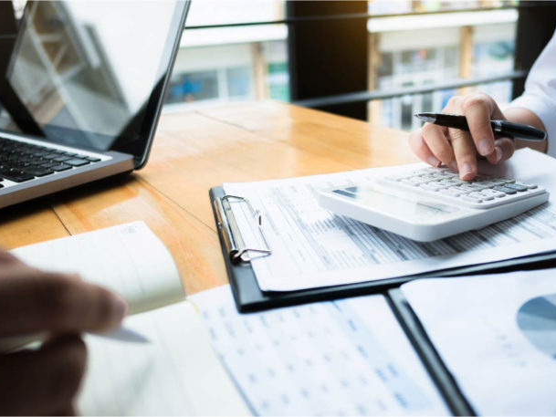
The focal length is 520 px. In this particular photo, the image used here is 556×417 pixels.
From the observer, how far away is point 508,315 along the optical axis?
0.84ft

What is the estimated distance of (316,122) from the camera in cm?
84

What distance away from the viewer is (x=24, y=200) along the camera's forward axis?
0.49 meters

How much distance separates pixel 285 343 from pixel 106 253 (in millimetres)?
140

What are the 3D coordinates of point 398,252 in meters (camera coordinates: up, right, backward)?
(-0.03, 0.08, -0.34)

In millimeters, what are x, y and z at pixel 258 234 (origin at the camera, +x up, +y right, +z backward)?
(-19, -14, -375)

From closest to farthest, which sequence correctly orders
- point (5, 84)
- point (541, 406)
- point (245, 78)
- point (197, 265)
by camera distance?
point (541, 406) < point (197, 265) < point (5, 84) < point (245, 78)

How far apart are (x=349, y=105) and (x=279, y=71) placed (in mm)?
328

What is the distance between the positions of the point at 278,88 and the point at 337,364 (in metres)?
2.55

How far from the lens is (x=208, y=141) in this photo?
753 millimetres

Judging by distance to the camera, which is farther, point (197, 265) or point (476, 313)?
point (197, 265)

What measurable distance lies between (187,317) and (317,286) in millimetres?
76

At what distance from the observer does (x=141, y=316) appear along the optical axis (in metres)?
0.28

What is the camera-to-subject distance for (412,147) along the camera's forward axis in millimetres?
539

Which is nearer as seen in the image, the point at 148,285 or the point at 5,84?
the point at 148,285

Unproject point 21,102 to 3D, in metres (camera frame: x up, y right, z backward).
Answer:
(0.15, -0.35, -0.74)

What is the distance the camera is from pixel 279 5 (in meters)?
1.52

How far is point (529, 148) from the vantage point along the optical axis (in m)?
0.60

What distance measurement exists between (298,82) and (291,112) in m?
0.63

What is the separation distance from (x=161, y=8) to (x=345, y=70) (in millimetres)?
1039

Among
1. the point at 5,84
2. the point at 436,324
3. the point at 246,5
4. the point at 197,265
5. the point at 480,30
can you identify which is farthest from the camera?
the point at 480,30

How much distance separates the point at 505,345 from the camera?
0.77 feet
